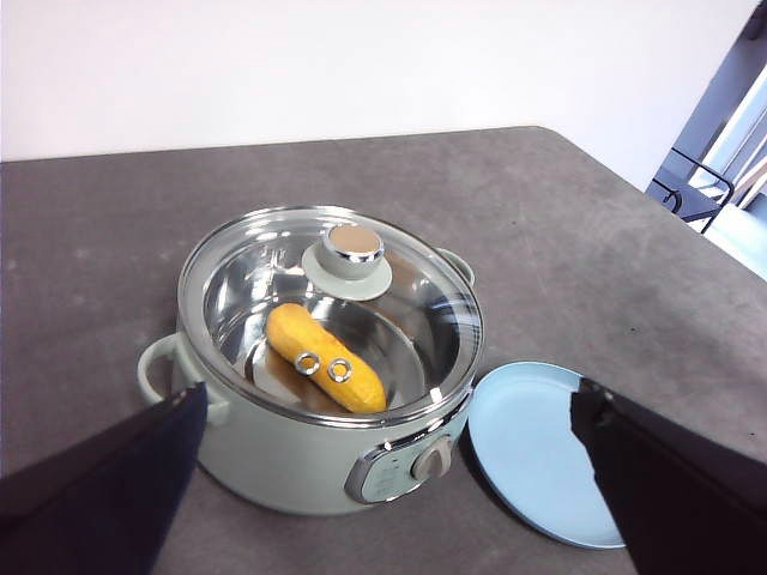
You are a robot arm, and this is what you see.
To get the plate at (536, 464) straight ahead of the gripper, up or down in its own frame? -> The gripper should go down.
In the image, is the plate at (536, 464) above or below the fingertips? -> The plate at (536, 464) appears below the fingertips in the image.
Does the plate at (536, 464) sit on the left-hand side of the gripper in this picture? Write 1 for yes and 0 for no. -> 0
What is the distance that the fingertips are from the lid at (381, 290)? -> My estimate: 10.7 inches.
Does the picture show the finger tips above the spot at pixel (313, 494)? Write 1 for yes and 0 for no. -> 1.
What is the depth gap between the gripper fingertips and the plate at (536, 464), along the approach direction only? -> Still 12.3 inches.
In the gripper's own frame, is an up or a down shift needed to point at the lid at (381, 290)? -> Shift down.
